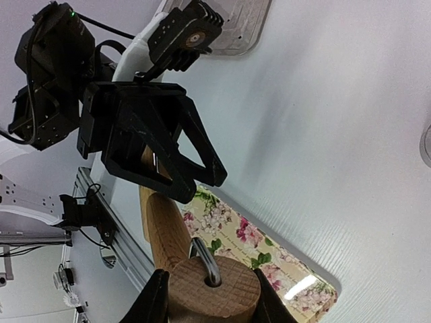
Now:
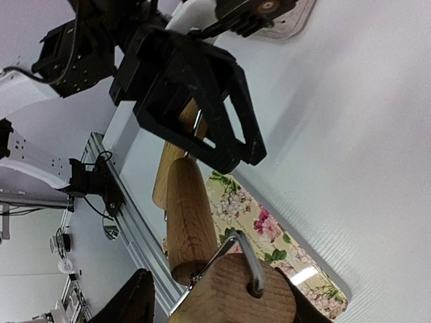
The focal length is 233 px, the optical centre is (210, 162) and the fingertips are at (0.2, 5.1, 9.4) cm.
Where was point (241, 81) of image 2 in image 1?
[190, 112]
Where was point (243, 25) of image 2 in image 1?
[177, 62]
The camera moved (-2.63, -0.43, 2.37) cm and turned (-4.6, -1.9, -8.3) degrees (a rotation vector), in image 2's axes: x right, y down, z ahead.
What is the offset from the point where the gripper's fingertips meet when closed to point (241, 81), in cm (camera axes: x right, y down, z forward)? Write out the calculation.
Match in image 1: (190, 112)
Lens distortion: small
With the camera's turn undone = (190, 112) rotated by (4.6, 1.9, 8.3) degrees = (206, 90)
Shift in x = 206 - 241 = -35 px
Pixels from centre = 206 - 210 = -4 px
Depth = (focal length * move right - pixels from centre * move ahead) / shift = (233 * (-2.63) - (-4) * 2.37) / (-35) = (-612.79 - (-9.48)) / (-35) = -603.31 / (-35) = 17.2 cm
Right of the camera ≈ 2.4 cm
Down from the camera ≈ -6.3 cm
From the fingertips = (right, down, depth) - fingertips = (2.4, -6.3, 17.2) - (0.2, 5.1, 9.4) = (2.2, -11.4, 7.8) cm
If I closed now, would that point be between the fingertips? no
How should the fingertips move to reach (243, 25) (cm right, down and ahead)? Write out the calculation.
Match in image 1: (177, 62)
Lens distortion: too large to triangulate
Depth by eye ≈ 13.8 cm
Right of the camera ≈ 2.2 cm
Down from the camera ≈ -9.3 cm
From the fingertips = (right, down, depth) - fingertips = (2.2, -9.3, 13.8) - (0.2, 5.1, 9.4) = (2.0, -14.4, 4.4) cm
If I closed now, would that point be between the fingertips? no
